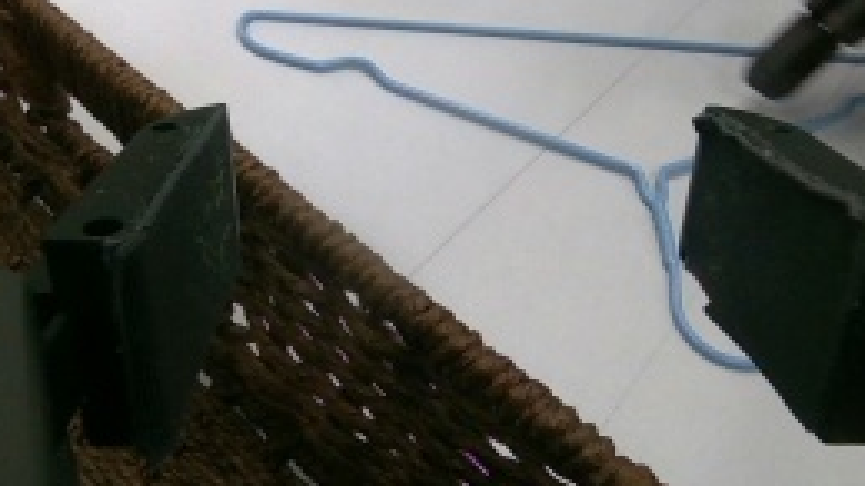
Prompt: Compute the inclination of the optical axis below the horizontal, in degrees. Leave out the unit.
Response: 53

